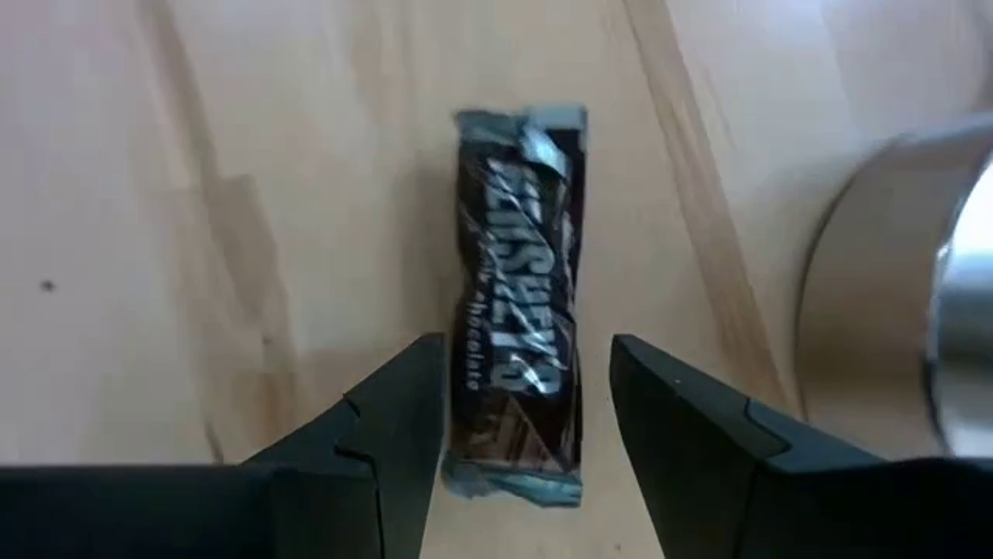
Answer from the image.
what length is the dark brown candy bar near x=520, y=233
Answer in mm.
79 mm.

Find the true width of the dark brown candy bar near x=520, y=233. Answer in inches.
0.9 in.

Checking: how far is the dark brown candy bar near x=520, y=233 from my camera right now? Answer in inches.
4.1 in.

